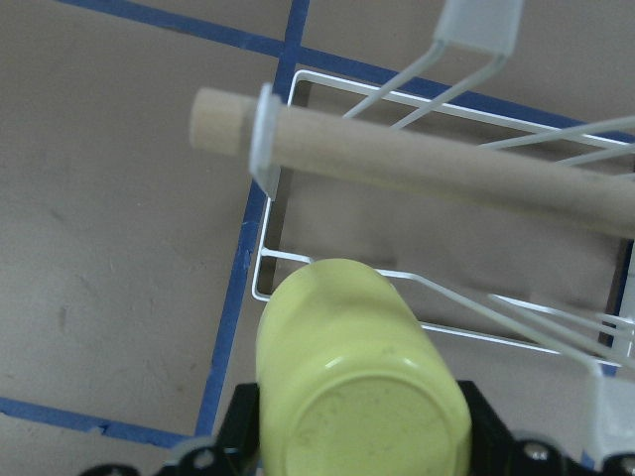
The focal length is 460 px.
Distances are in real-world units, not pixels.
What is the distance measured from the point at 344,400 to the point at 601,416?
2.74 inches

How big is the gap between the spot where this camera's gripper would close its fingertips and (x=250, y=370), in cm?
12.5

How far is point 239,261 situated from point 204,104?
179 mm

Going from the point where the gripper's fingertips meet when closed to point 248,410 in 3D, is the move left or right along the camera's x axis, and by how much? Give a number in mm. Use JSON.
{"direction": "left", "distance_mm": 33}

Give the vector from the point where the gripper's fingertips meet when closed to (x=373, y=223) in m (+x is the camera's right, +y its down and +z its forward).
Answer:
(0.020, -0.066, 0.113)

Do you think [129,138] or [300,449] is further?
[129,138]

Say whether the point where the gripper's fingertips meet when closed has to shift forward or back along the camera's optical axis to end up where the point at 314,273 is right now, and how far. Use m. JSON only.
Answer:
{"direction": "forward", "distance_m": 0.038}

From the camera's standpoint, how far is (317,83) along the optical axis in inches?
10.61

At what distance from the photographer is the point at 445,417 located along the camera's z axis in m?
0.122

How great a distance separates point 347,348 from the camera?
0.122 metres

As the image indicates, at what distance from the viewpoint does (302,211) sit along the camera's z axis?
270 mm

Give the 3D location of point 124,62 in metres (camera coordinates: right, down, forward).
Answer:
(-0.111, -0.100, 0.263)

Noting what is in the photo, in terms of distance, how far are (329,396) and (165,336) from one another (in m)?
0.176

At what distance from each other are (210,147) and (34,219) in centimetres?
21.4

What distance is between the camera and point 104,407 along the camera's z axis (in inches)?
10.53

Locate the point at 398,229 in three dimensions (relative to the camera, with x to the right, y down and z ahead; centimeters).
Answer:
(4.7, -0.5, 27.4)

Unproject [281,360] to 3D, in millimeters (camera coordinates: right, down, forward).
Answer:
(-12, 37, 141)

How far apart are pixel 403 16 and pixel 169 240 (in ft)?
0.624

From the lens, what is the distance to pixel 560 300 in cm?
28.0

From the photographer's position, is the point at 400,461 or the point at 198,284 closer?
the point at 400,461

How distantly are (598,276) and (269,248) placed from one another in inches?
7.92

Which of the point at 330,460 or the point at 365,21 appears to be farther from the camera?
the point at 365,21

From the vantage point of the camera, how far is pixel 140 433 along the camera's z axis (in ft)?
0.883

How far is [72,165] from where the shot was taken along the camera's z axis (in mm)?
263

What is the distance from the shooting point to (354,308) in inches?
5.64
